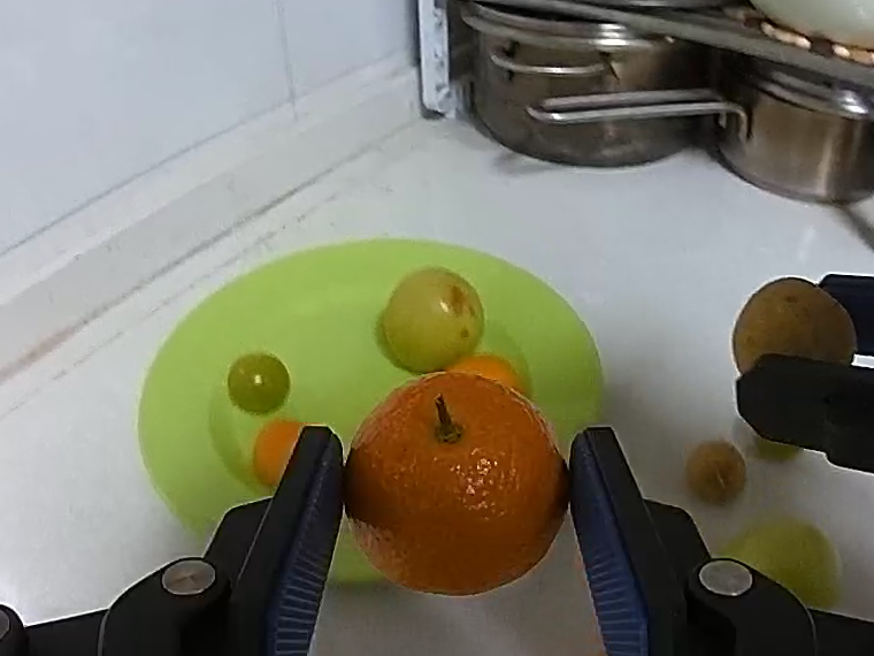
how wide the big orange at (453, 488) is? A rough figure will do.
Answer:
4cm
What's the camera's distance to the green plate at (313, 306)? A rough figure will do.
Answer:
39cm
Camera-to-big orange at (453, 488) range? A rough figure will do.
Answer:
11cm
